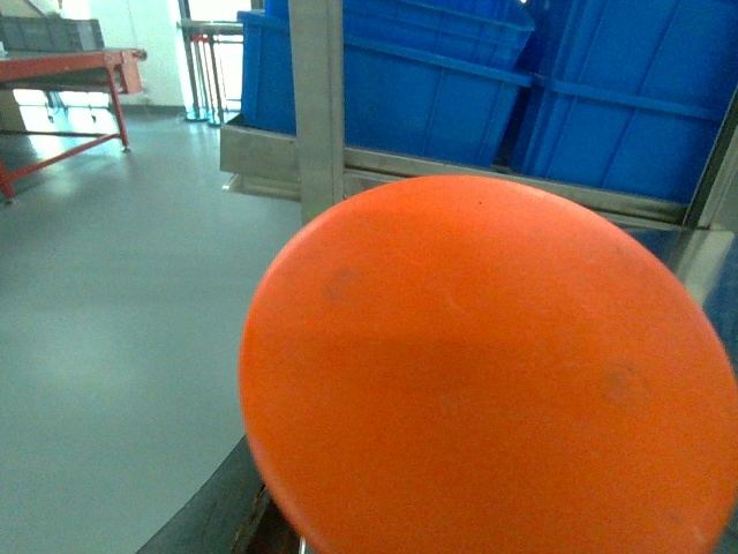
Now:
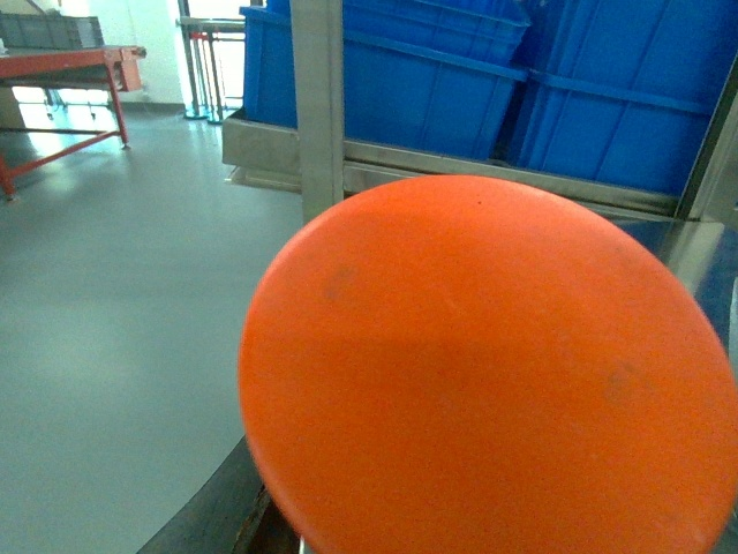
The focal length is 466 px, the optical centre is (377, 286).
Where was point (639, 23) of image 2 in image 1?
[647, 28]
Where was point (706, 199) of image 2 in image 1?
[715, 206]
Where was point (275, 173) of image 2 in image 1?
[273, 181]
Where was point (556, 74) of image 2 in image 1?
[561, 79]
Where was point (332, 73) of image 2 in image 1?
[332, 79]
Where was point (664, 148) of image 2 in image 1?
[672, 155]
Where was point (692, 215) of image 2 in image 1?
[701, 223]
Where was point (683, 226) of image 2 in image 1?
[691, 235]
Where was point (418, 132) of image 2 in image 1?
[420, 138]
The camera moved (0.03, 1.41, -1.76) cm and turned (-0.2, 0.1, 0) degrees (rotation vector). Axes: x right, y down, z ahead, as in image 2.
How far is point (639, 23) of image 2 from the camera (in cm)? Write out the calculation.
In image 1: (647, 28)
Lens distortion: small
Without the rotation = (647, 28) rotated by (0.2, -0.1, 0) degrees = (646, 26)
Disparity in x = 646 - 639 = 7 px, too small to triangulate
Estimated depth ≈ 68.3 cm
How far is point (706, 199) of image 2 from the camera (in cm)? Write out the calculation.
In image 1: (715, 206)
Lens distortion: small
Without the rotation = (715, 206) rotated by (0.2, -0.1, 0) degrees = (714, 204)
Disparity in x = 714 - 706 = 8 px, too small to triangulate
Estimated depth ≈ 73.1 cm
